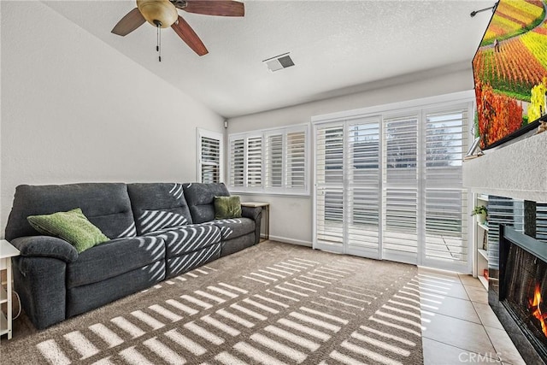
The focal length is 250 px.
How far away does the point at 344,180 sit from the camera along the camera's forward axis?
3658 millimetres

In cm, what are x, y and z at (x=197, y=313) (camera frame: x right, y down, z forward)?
(-63, 107, 205)

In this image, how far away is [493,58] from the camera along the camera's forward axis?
5.30 ft

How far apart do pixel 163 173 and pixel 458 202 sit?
4.06 m

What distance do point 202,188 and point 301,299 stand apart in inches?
97.4

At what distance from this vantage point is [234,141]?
16.5 ft

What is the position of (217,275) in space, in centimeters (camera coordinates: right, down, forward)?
(-64, 107, 288)

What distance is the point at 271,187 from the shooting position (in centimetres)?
454

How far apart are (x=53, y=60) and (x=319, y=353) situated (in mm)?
3883

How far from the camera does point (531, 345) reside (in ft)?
4.37

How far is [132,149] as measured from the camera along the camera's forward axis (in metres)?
3.55

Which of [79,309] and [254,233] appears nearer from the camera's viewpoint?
[79,309]

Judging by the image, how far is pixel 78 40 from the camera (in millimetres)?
2988

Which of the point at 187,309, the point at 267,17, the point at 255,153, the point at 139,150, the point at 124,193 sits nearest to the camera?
the point at 187,309

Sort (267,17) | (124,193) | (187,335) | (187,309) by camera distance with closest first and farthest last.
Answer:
(187,335) → (187,309) → (267,17) → (124,193)

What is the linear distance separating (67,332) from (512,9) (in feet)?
11.2

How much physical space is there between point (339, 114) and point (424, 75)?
112 centimetres

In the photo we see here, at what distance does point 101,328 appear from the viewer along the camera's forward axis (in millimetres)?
1826

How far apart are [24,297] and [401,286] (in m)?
3.31

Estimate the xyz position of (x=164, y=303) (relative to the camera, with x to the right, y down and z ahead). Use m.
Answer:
(-0.97, 1.07, 2.22)

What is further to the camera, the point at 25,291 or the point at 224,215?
the point at 224,215

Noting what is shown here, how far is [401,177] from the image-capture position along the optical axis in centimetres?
324

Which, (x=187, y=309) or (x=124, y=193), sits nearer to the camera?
(x=187, y=309)
